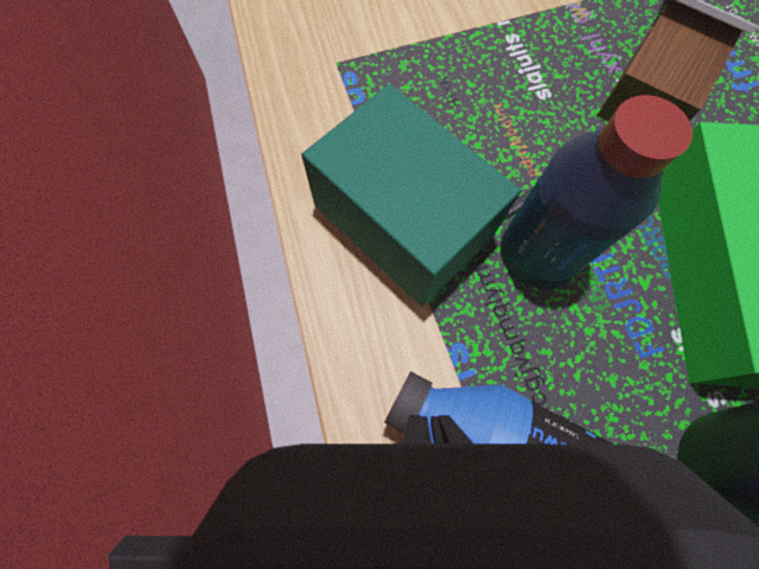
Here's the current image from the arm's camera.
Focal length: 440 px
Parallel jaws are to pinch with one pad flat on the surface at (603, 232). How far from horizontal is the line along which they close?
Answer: Roughly 1 deg.
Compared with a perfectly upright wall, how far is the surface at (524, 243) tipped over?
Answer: Roughly 0 deg.
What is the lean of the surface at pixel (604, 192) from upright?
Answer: Roughly 28 deg.
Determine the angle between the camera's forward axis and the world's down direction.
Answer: Roughly 19 deg.
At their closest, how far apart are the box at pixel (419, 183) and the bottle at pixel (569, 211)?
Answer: Roughly 0.5 centimetres.
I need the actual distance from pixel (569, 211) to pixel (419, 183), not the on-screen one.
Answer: Roughly 7.7 centimetres.
